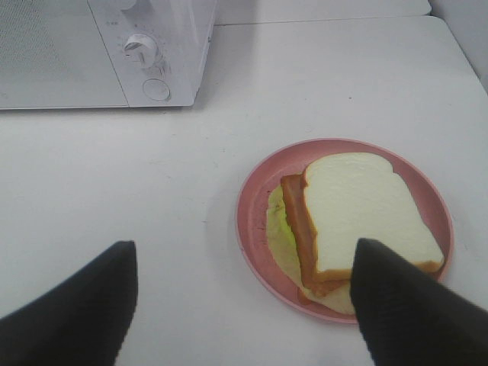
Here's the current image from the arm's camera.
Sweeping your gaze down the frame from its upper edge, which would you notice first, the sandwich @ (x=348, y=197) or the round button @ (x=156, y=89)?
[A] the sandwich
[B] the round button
B
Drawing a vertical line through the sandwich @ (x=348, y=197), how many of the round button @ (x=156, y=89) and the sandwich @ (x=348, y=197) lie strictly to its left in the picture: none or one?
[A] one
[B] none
A
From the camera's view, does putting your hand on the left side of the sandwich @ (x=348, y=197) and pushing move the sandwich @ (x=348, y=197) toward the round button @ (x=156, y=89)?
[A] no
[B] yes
A
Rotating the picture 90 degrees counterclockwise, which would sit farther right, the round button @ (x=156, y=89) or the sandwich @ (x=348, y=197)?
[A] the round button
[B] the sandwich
B
